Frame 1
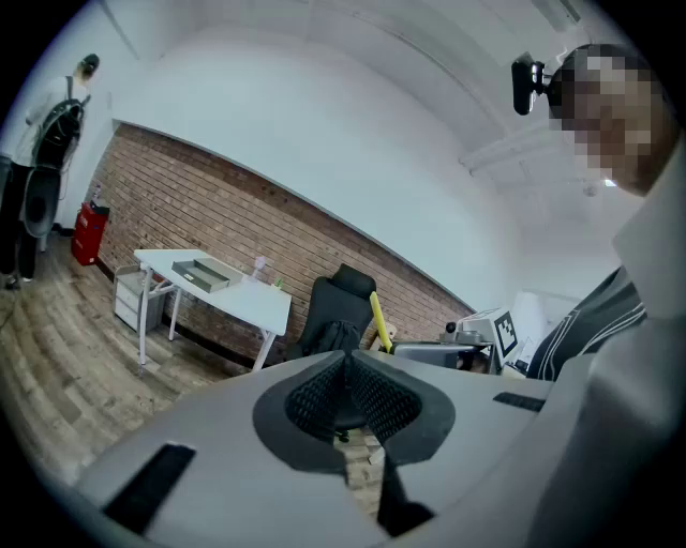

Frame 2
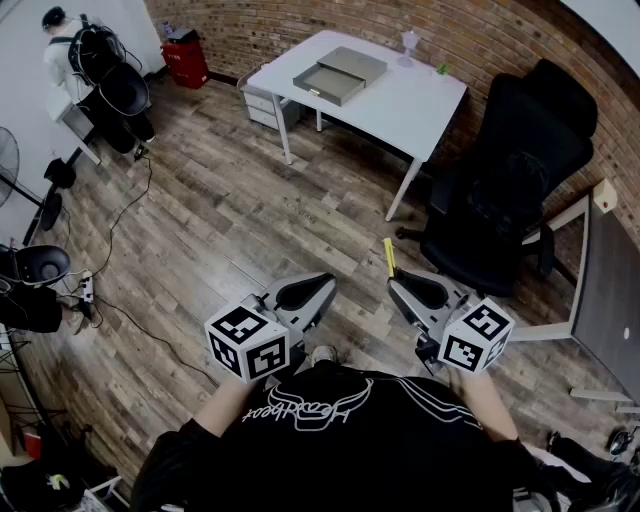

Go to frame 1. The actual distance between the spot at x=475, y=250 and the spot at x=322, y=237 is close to 1.65m.
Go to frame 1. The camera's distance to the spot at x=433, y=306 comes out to 1.59m.
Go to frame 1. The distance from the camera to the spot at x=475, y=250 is 1.51m.
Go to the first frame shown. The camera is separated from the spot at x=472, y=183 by 1.41m.
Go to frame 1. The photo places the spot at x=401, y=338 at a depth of 1.52m.
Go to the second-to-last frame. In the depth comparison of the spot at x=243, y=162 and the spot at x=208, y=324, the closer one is the spot at x=243, y=162.
